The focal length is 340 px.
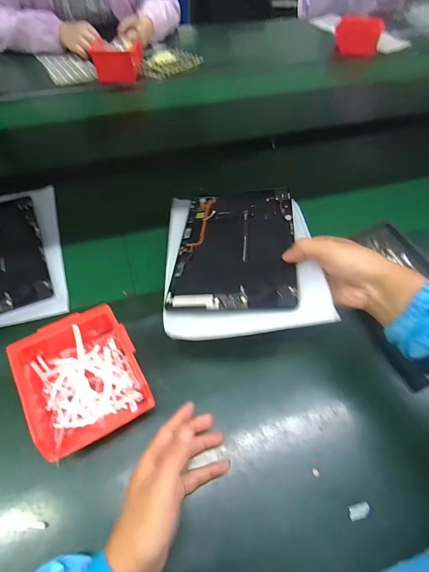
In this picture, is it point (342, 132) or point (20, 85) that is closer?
point (20, 85)

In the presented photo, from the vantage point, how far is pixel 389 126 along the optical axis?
56.94 inches

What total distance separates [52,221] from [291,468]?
52.1cm

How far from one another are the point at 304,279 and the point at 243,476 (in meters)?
0.234

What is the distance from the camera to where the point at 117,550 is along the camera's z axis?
0.909ft

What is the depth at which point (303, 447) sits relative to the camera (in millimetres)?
401

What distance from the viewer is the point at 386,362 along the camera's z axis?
18.95 inches

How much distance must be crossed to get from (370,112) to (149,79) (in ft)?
3.411

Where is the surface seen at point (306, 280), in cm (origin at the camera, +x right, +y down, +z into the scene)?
(10.6, -0.6, 38.7)

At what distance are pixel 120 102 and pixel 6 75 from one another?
377 mm

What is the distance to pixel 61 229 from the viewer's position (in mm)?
564

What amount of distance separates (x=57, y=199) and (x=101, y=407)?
403 millimetres

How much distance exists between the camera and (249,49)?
227.7cm

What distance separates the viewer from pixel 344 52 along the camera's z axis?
1033mm

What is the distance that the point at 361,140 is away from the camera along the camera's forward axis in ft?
4.965

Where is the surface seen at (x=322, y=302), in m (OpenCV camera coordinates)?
(0.120, 0.019, 0.373)

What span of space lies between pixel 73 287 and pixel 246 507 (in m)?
0.374

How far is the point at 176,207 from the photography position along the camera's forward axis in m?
0.533

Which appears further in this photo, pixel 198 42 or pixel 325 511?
pixel 198 42

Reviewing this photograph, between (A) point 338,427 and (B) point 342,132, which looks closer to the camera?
(A) point 338,427

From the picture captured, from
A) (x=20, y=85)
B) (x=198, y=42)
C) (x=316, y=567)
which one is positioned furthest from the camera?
(x=198, y=42)

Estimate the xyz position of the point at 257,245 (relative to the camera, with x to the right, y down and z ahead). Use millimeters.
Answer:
(57, -53, 441)

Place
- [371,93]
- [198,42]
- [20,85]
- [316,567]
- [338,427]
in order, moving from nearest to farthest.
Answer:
[316,567] → [338,427] → [20,85] → [371,93] → [198,42]
